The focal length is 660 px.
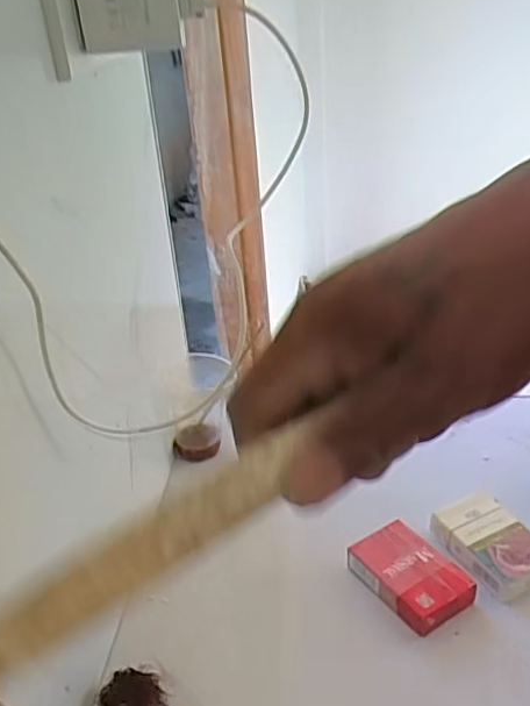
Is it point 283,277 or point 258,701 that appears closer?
point 258,701

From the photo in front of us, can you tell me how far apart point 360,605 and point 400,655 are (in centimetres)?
5.2

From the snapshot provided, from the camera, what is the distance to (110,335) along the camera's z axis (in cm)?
63.2

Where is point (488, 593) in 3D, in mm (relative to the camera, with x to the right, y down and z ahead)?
(173, 186, 492)

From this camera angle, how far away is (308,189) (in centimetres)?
120.7

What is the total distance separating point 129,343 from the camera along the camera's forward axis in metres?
0.641

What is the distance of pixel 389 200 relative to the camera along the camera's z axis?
51.86 inches

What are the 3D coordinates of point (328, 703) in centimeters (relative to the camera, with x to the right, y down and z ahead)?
(4.3, 23.9, 43.2)

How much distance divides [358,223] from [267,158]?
0.261 meters

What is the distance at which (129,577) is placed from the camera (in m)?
0.184

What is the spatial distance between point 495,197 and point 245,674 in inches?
14.48

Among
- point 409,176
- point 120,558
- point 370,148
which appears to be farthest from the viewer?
point 409,176

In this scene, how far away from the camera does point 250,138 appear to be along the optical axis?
52.85 inches

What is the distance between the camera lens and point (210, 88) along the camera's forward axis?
1282 millimetres

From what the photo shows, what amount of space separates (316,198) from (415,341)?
3.549 ft

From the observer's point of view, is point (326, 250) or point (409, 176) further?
point (326, 250)

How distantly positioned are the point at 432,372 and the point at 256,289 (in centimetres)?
137.2

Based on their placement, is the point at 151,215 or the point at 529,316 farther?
the point at 151,215

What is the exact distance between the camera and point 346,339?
0.688 ft

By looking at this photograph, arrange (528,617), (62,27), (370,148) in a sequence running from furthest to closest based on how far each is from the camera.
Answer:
(370,148) → (528,617) → (62,27)

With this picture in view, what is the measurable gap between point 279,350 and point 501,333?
0.231 feet

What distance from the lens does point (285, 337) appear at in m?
0.222

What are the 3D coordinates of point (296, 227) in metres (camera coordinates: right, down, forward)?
(0.064, -0.249, 1.339)
